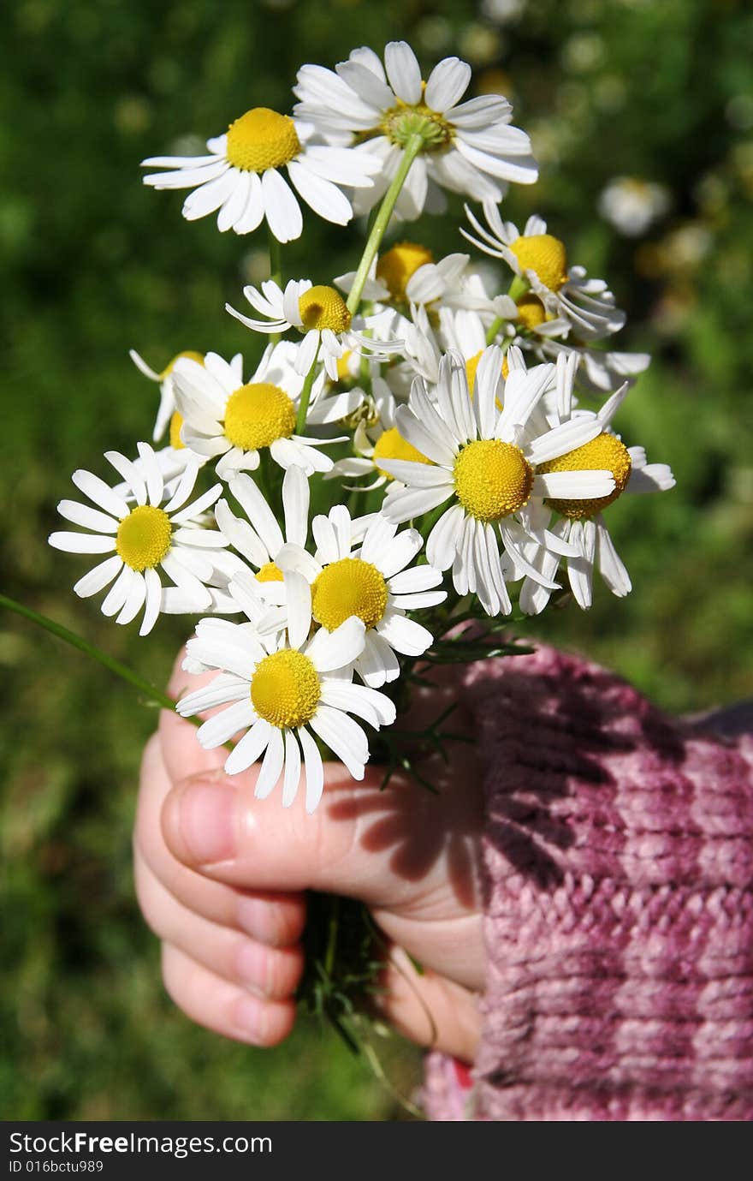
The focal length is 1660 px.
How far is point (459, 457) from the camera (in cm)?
25.0
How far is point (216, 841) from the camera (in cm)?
32.3
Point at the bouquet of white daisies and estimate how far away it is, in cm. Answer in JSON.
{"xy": [369, 432], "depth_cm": 27.6}
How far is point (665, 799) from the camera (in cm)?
34.3
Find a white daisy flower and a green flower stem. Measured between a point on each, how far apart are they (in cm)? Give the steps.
White daisy flower: pixel (486, 470), depth ≈ 24.6 cm
Green flower stem: pixel (383, 220), depth ≈ 26.7 cm
Difference across the image ≈ 4.4 cm
Depth difference = 26.7 - 24.6 = 2.1 cm
Straight-line distance = √(difference across the image² + depth difference²) = √(4.4² + 2.1²) = 4.9 cm
